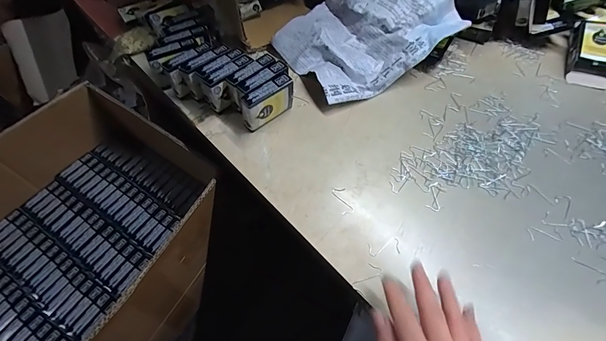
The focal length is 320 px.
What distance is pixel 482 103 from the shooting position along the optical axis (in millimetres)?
464

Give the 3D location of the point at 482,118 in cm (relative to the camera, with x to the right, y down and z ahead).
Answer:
(24.8, -7.2, 44.7)

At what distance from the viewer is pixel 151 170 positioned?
1.992 ft

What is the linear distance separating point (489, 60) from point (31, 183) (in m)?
0.80

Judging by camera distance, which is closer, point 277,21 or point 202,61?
point 202,61

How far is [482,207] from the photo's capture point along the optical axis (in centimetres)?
37.7

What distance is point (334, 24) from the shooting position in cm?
51.4

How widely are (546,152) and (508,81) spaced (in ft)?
0.43

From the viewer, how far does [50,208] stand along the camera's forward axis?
569 mm

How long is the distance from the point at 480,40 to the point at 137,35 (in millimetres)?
564

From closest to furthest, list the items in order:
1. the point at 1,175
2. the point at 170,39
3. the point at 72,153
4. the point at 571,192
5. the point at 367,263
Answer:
the point at 367,263 < the point at 571,192 < the point at 170,39 < the point at 1,175 < the point at 72,153

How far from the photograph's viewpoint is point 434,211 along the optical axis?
375 millimetres

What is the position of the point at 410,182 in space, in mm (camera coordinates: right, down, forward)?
(131, 14, 396)

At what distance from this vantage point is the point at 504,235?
0.36 metres

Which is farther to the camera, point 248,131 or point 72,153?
point 72,153

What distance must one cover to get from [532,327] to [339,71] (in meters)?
0.38

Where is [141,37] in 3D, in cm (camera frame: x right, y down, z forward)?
(-26.4, -21.8, 53.0)

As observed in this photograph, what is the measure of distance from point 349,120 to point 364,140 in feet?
0.14

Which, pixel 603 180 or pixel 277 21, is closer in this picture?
pixel 603 180

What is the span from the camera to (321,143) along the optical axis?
43.3 centimetres

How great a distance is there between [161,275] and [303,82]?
334 mm

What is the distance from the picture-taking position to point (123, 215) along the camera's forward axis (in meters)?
0.56

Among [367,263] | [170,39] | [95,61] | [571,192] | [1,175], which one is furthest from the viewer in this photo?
[95,61]
